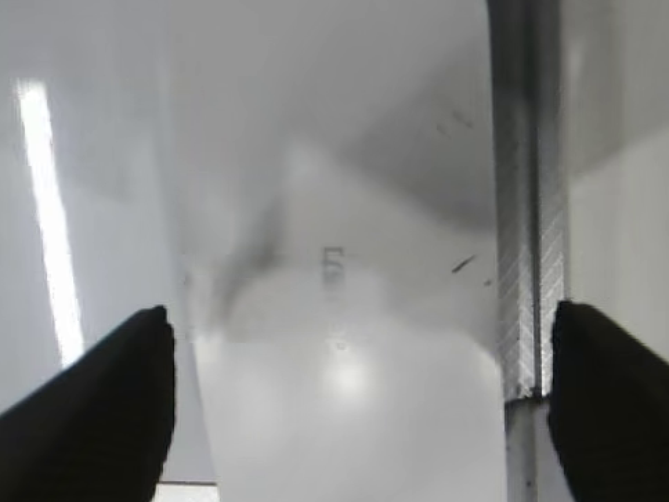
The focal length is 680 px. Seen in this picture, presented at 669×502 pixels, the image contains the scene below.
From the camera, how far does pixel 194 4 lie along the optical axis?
0.132 metres

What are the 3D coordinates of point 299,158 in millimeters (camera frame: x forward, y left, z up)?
(131, 7, 18)

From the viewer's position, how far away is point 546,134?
5.91 inches

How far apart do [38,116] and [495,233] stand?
11.5 cm

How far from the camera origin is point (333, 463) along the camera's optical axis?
5.77 inches

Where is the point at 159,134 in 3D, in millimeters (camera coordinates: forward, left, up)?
(165, 42, 28)

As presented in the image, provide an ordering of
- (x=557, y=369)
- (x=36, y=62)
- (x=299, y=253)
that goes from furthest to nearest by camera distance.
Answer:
(x=36, y=62), (x=299, y=253), (x=557, y=369)

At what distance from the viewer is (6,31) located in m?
0.164

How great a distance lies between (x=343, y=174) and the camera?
0.426 feet

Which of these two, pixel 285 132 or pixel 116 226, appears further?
pixel 116 226

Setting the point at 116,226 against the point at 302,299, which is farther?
the point at 116,226

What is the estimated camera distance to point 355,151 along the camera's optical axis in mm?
129

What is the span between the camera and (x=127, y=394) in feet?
0.331

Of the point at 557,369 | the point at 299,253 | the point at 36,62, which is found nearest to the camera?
the point at 557,369

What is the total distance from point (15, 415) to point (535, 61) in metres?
0.119

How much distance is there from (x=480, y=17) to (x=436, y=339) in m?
0.062

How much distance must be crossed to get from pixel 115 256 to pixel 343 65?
0.278 ft

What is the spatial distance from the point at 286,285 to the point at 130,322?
35 millimetres

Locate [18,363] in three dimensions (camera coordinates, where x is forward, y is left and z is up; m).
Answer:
(0.192, 0.085, -0.030)

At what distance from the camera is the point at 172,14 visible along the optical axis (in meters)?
0.133

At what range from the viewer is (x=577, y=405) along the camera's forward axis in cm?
10.7

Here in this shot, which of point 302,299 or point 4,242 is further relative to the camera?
point 4,242

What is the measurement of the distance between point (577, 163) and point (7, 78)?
0.138 m
